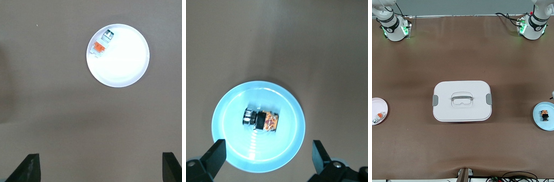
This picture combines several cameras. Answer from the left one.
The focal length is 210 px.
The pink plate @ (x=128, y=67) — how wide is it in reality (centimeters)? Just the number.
18.7
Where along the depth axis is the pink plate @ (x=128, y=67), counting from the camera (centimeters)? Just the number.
62.6
